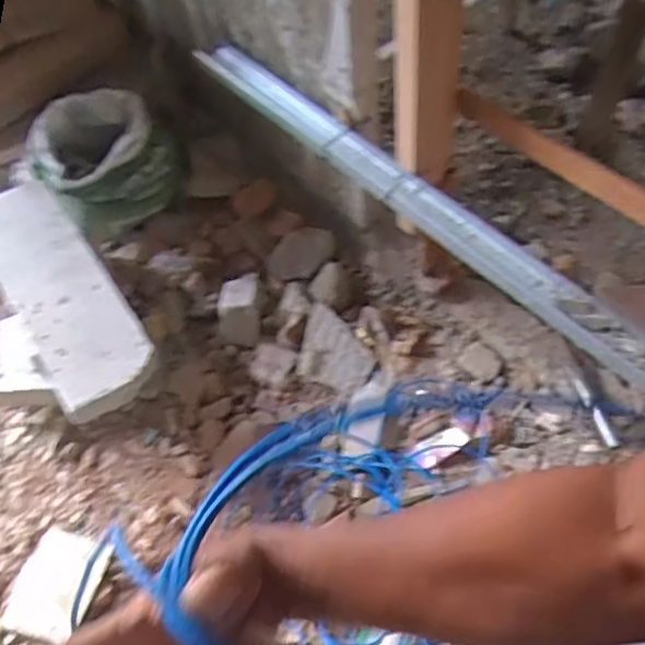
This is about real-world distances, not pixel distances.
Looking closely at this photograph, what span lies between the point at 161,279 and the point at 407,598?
4.240ft

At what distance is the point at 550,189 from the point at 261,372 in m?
0.836

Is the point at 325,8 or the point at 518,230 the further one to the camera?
the point at 518,230

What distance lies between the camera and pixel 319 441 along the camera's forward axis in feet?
4.548

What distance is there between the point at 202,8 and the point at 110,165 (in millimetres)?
381

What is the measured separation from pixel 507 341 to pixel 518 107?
0.778 m

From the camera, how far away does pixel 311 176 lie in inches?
60.26

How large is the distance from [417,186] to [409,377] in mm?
444

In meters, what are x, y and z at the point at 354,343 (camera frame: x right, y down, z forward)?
(0.072, 0.048, 1.466)

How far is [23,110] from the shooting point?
1542 mm

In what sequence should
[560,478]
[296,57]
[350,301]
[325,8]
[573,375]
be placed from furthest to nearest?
[350,301]
[573,375]
[296,57]
[325,8]
[560,478]

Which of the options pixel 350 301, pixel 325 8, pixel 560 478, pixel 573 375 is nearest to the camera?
pixel 560 478

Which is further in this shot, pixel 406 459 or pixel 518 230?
pixel 518 230

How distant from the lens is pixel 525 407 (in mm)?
1386

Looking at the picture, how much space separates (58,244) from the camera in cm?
136.3

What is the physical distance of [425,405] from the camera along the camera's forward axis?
141.8 cm

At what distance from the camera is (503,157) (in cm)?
164.4

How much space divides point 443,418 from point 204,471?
51.5cm

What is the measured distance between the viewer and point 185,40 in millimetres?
1494

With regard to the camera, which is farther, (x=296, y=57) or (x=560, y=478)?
(x=296, y=57)

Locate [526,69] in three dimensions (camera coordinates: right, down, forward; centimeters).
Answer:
(57.9, -71.9, 185.8)

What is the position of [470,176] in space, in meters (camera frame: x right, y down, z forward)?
(0.380, -0.375, 1.678)

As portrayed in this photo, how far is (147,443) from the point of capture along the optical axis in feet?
4.669
